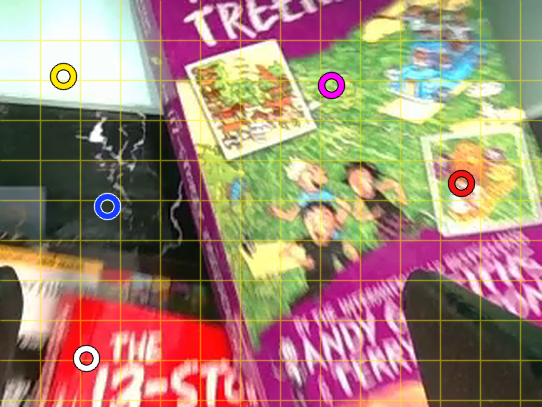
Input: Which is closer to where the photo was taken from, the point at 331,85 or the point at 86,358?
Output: the point at 86,358
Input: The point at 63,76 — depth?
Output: 10.6in
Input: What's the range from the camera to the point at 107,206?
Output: 10.7in
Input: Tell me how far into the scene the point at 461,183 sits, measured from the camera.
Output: 9.9in
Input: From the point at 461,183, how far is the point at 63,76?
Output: 6.5in
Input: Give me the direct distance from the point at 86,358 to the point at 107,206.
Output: 3.0in
